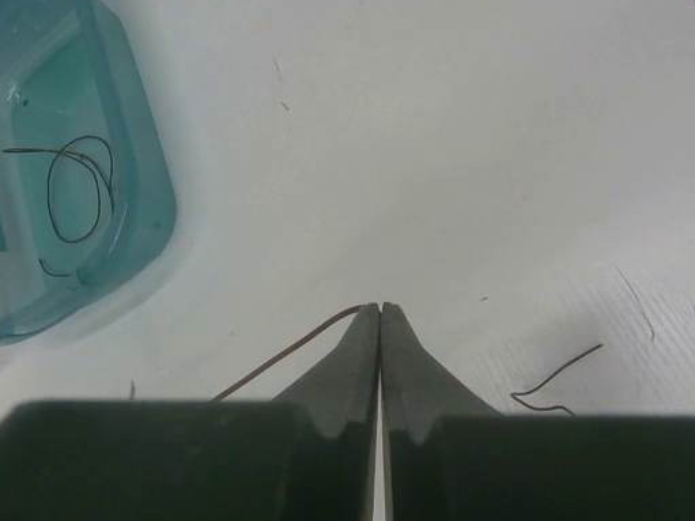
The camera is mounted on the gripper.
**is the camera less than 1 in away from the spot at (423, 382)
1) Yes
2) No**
2

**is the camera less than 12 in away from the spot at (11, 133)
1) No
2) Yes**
1

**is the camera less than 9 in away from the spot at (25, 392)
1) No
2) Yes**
1

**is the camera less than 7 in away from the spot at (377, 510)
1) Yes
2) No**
1

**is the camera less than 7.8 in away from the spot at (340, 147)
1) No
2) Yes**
1

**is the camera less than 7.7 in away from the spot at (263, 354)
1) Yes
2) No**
2

